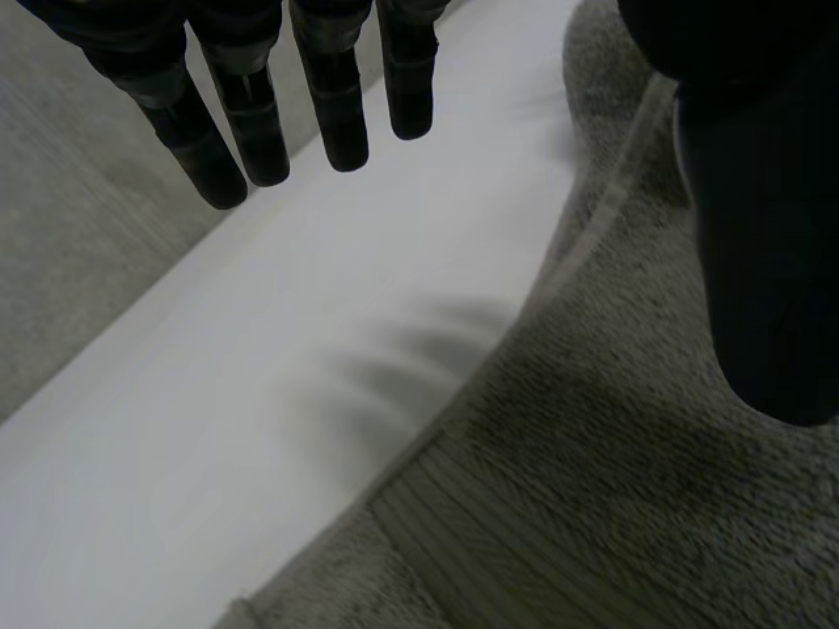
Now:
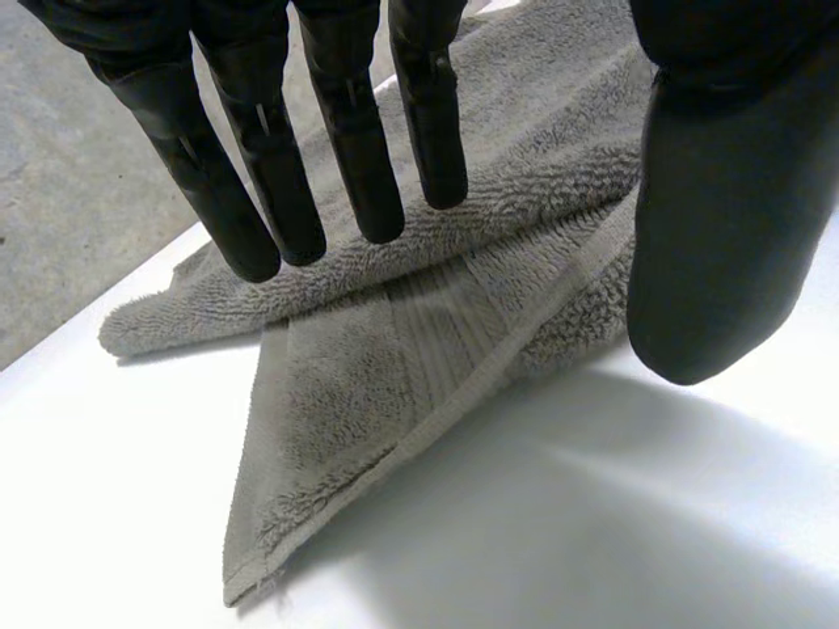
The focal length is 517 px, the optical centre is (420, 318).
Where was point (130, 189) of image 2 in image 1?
[75, 264]
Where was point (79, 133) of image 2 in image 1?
[15, 213]
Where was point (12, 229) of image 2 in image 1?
out of view
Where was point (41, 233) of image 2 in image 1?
out of view
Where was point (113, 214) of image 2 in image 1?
[60, 291]
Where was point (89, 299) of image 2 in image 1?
[43, 381]
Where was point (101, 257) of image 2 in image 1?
[51, 337]
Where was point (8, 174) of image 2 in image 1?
out of view
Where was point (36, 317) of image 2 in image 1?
out of view
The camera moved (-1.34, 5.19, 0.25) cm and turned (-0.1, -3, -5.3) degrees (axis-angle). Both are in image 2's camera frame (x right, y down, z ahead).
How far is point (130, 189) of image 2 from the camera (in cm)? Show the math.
Same point in image 1: (75, 264)
Lens distortion: small
Without the rotation = (75, 264) rotated by (0.1, 3, 5.3) degrees = (119, 235)
Parallax in y = 235 − 189 = 46 px
Pixels from centre = 235 − 318 = -83 px
Depth = (focal length × move down − pixels from centre × move ahead) ÷ parallax = (517 × 5.19 − (-83) × 0.25) ÷ 46 = (2683.23 − (-20.75)) ÷ 46 = 2703.98 ÷ 46 = 58.8 cm
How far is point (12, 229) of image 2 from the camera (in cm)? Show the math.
Same point in image 1: out of view, so can't triangulate
Estimated depth ≈ 52.3 cm
